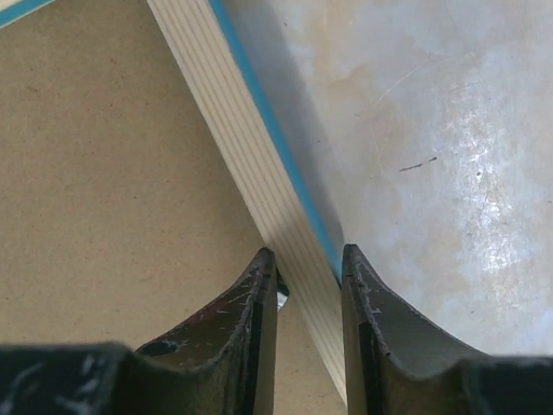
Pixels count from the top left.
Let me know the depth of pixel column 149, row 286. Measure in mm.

169 mm

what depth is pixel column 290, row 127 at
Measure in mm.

151 mm

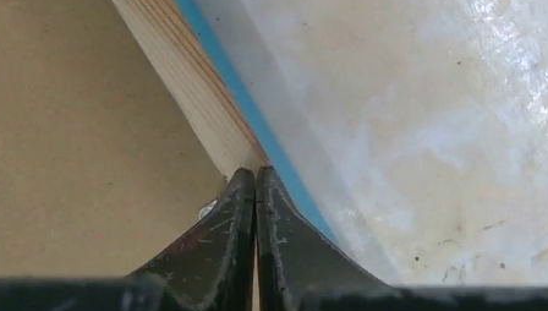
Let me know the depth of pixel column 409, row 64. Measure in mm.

158 mm

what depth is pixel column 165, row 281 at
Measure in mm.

76 mm

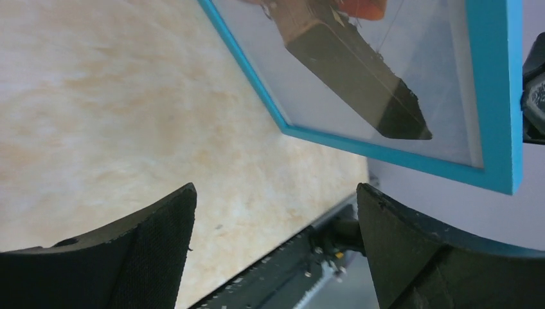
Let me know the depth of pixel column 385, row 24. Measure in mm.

234 mm

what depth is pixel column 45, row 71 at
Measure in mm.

239 mm

